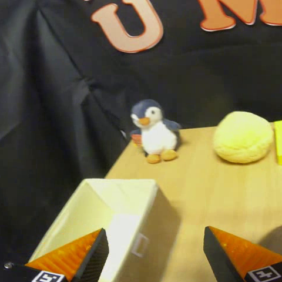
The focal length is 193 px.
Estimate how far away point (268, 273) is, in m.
0.06
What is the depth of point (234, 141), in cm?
48.9
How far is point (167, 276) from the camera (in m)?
0.33
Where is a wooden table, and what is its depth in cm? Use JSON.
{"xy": [242, 192], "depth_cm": 43.9}
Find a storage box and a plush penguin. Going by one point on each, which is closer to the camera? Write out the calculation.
Storage box: at (119, 227), depth ≈ 47.0 cm
Plush penguin: at (155, 131), depth ≈ 65.0 cm
Comparison: 47.0 < 65.0
Answer: storage box
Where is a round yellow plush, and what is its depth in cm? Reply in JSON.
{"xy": [242, 137], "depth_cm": 47.7}
